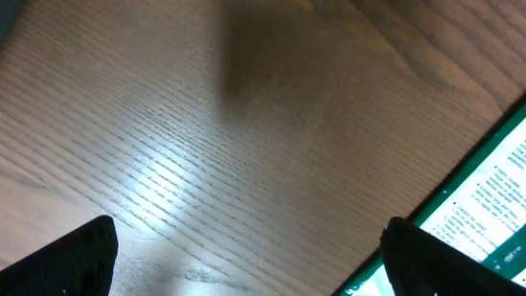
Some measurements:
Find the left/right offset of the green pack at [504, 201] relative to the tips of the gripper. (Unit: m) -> About 0.164 m right, I think.
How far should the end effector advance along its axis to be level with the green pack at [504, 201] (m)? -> Roughly 0.084 m.
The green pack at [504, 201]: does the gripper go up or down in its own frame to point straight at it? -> Move down.
